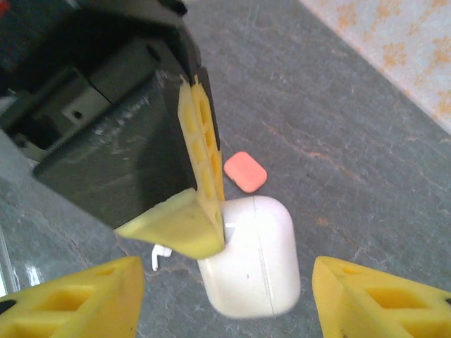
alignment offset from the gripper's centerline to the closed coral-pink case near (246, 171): right by 25 mm, down by 103 mm
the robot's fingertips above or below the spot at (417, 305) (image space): above
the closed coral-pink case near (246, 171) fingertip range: 297 mm
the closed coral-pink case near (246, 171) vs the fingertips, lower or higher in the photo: higher
